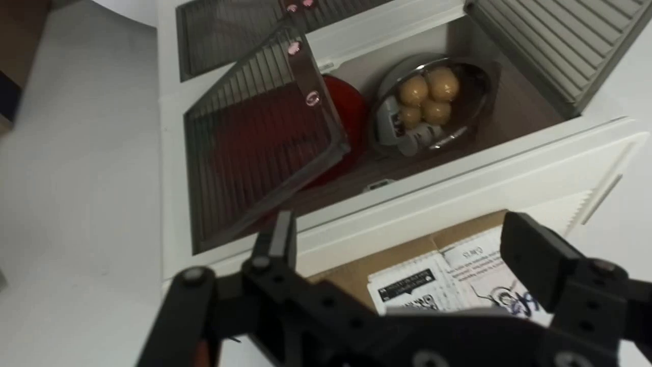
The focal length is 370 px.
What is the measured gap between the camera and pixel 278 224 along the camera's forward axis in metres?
0.142

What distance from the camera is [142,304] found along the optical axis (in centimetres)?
68.5

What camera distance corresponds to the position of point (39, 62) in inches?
50.68

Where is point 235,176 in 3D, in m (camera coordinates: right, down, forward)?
(-0.099, -0.008, 0.412)

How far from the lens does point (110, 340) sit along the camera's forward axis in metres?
0.657

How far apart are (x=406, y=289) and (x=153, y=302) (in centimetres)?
51.1

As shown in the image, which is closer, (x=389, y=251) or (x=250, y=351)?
(x=389, y=251)

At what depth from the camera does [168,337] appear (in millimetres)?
86

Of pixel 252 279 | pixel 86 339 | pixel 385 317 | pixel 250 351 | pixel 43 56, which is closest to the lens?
pixel 385 317

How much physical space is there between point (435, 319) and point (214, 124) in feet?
1.363

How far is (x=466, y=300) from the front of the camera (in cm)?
35.4

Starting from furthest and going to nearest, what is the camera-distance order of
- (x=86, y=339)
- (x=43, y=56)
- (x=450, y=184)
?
(x=43, y=56), (x=86, y=339), (x=450, y=184)

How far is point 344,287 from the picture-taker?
391mm

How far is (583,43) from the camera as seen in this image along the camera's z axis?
32.1cm

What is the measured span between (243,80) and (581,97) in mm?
367

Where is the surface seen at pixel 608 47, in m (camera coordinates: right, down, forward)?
(0.226, -0.109, 0.298)

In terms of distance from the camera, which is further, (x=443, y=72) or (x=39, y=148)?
(x=39, y=148)

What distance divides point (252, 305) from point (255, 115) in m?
0.360

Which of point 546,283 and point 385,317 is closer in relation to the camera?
point 385,317

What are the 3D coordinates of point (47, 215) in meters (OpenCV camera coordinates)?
(-0.646, 0.074, 0.867)

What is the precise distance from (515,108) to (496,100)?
5.5cm

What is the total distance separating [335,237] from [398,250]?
0.089 metres

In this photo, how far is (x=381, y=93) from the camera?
54.0 cm
